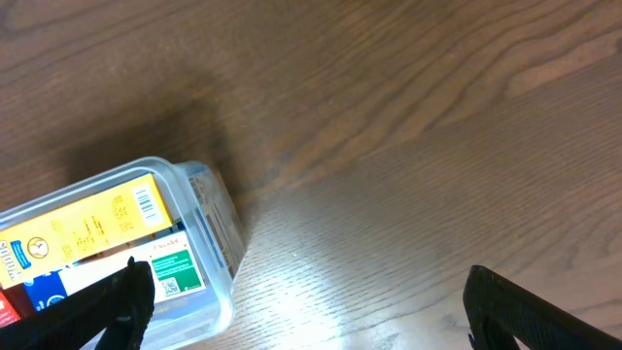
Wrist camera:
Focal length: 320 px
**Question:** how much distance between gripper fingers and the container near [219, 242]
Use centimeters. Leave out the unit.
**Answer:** 16.4

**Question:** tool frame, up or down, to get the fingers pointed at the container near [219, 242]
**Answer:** down

